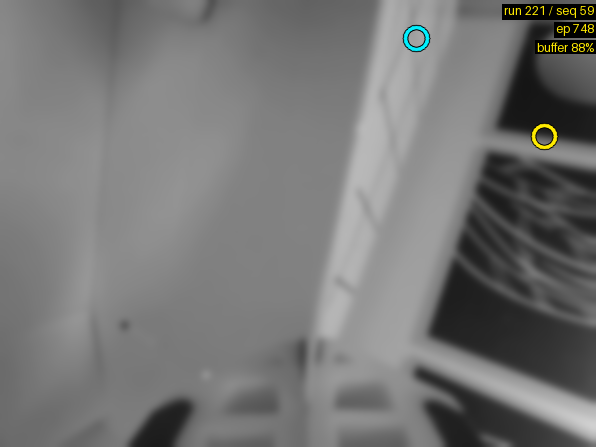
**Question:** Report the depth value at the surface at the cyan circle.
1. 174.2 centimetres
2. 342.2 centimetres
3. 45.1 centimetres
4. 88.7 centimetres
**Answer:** 3. 45.1 centimetres

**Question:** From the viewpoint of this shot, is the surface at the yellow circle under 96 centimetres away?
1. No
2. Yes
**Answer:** 2. Yes

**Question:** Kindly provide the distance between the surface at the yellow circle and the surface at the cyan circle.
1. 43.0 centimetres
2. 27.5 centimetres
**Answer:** 2. 27.5 centimetres

